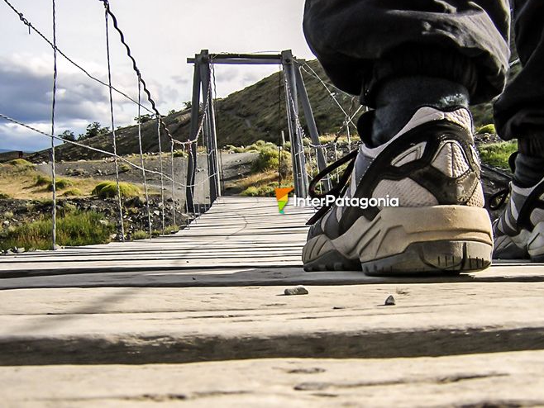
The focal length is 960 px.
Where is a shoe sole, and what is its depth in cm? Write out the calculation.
Position in the image: (408, 242)
Endpoints: (303, 253), (491, 234)
Span in the image = sqrt((491 - 303)^2 + (253 - 234)^2) = 189 px
Physical span ≈ 13.3 cm
Depth = focal length * physical span / span in the image = 960 * 13.3 / 189 = 67.6 cm
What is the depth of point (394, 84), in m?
0.708
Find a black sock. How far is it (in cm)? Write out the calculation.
Position in the image: (411, 101)
Endpoints: (374, 117), (457, 83)
Span in the image = sqrt((457 - 374)^2 + (117 - 83)^2) = 90 px
Physical span ≈ 6.6 cm
Depth = focal length * physical span / span in the image = 960 * 6.6 / 90 = 70.4 cm
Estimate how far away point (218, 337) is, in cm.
48.3
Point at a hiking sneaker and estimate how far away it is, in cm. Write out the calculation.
Position in the image: (420, 208)
Endpoints: (306, 269), (478, 157)
Span in the image = sqrt((478 - 306)^2 + (269 - 157)^2) = 205 px
Physical span ≈ 14.6 cm
Depth = focal length * physical span / span in the image = 960 * 14.6 / 205 = 68.4 cm
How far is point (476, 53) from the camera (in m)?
0.704
